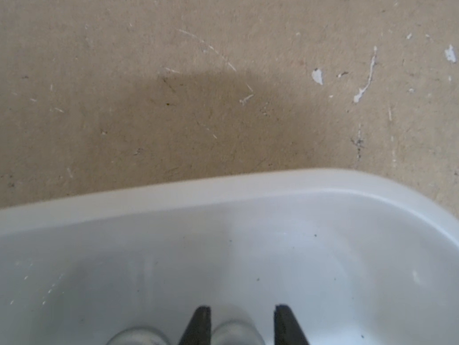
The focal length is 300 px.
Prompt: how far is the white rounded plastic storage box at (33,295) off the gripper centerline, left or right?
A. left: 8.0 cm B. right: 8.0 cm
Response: A

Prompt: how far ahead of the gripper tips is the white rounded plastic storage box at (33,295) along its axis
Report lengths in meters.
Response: 0.016 m

